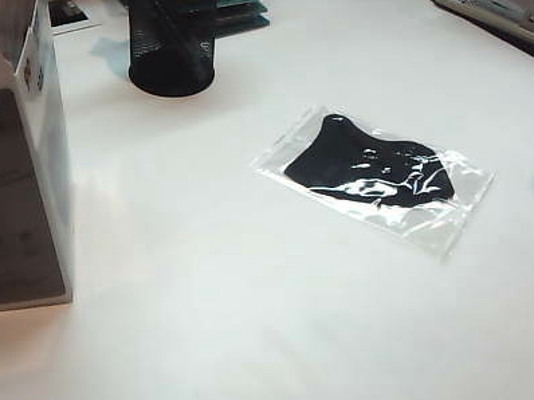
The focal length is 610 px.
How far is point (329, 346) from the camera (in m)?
0.379
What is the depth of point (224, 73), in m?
0.601
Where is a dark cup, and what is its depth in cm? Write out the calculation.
Location: (172, 18)
Edge pixels: (130, 24), (214, 24)
Size in pixels = 214 − 130 = 84 px
Physical size ≈ 7.6 cm
Distance = focal length × physical size / size in pixels = 610 × 7.6 / 84 = 55.2 cm
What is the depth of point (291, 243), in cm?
44.0
